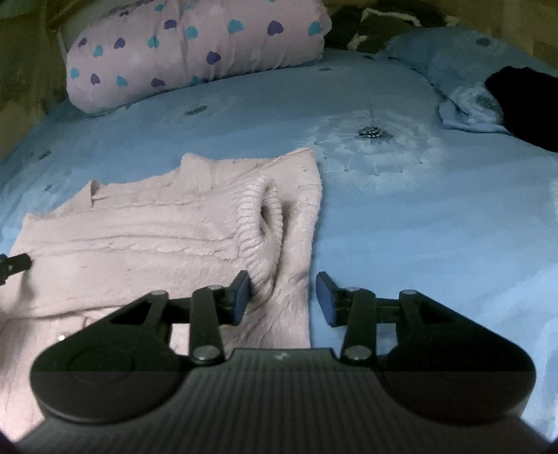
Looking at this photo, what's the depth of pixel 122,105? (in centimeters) 68.2 cm
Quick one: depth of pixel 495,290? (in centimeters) 13.2 cm
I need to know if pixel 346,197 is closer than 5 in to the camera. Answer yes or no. no
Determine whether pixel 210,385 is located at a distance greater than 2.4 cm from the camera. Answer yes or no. yes
